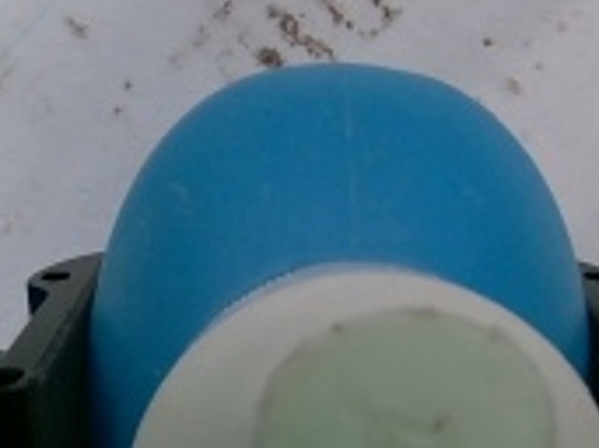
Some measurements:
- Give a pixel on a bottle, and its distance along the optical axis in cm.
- (334,225), 8.1cm
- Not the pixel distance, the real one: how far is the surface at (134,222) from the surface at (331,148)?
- 2.5cm
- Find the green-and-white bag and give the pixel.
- Green-and-white bag not visible
